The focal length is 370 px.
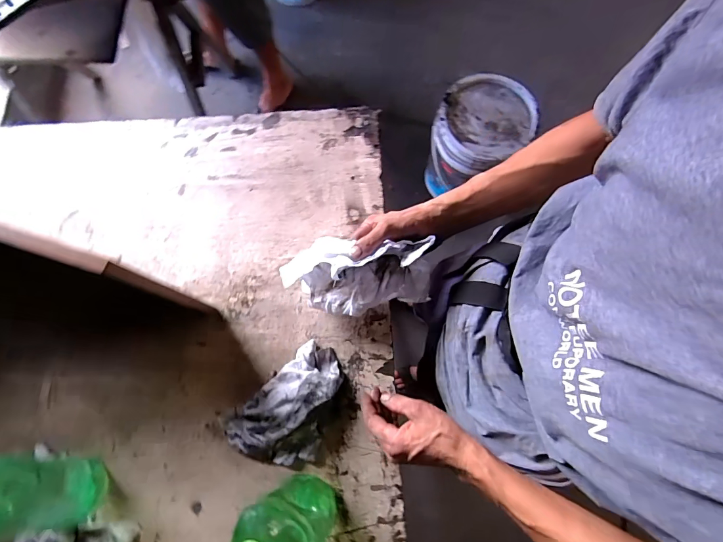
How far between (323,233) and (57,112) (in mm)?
1800

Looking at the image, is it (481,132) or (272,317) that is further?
(481,132)

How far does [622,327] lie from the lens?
8.92 inches

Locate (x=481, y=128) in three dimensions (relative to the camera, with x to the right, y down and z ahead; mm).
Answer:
(377, -448, 1194)

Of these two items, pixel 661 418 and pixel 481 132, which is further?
pixel 481 132

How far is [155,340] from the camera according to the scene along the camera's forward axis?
21.83 inches

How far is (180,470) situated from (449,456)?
0.374m

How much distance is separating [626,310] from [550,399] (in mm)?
97

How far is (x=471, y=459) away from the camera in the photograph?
0.399 metres

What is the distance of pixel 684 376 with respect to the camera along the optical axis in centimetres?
18.5

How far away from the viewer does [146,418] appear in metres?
0.529

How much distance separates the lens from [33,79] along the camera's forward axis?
1.528m

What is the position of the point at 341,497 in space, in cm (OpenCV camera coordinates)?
(-2.8, 31.3, 50.3)

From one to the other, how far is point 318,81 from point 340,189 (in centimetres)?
139.3

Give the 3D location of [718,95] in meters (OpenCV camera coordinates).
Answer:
(0.193, -0.095, 0.208)

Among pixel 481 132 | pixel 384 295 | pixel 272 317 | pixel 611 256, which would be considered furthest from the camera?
pixel 481 132

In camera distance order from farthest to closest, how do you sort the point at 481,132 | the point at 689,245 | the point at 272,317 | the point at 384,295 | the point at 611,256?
the point at 481,132 → the point at 272,317 → the point at 384,295 → the point at 611,256 → the point at 689,245

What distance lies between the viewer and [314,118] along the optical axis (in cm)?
66.2

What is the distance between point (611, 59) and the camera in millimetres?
2010

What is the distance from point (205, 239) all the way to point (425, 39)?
1765 mm

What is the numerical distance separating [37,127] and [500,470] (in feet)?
2.899

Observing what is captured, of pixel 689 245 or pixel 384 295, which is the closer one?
pixel 689 245

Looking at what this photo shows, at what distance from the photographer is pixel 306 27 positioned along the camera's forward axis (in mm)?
1686
